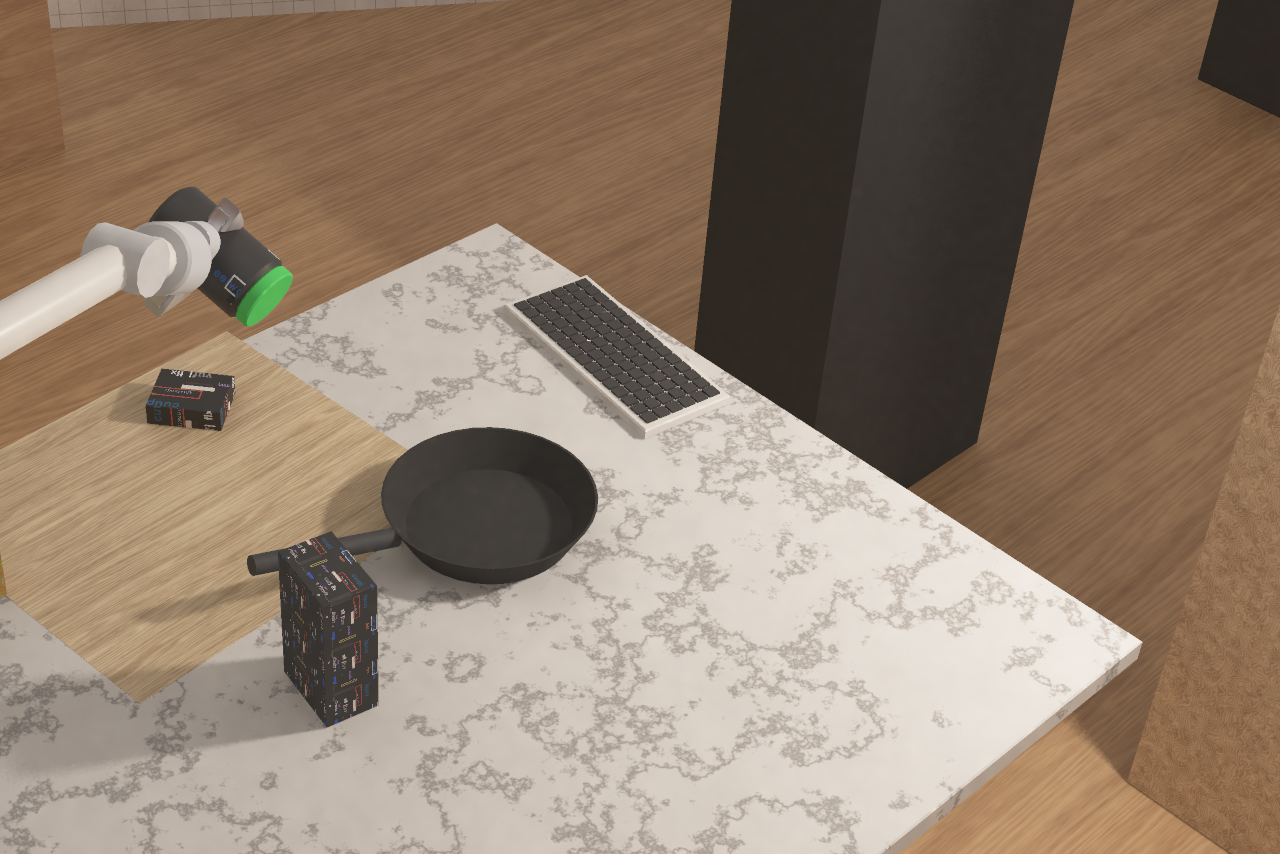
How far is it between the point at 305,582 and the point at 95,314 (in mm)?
2099

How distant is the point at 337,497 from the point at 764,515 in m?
0.485

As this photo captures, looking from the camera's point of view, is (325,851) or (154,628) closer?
(325,851)

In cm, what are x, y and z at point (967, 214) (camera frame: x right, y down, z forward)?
(52.7, -34.2, 335.4)

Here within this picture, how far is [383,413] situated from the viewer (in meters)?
2.476

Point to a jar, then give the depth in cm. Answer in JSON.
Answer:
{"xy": [234, 264], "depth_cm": 214.3}

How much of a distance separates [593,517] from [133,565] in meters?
0.499

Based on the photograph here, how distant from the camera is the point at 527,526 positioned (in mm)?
2330

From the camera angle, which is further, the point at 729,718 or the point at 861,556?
the point at 861,556

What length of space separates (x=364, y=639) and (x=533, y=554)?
30.6cm

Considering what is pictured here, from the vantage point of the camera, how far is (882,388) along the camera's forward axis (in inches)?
135.47

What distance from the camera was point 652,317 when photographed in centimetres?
405.9

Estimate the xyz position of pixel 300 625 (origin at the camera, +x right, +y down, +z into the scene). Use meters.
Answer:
(-0.334, 0.195, 2.046)

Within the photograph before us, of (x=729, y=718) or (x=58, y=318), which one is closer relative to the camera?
(x=58, y=318)

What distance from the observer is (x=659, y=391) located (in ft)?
8.265

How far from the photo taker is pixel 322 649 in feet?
6.609

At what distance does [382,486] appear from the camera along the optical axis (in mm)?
2304

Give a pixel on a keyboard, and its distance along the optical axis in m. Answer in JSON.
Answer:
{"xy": [616, 356], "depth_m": 2.568}

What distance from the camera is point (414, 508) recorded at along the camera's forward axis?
2.341m
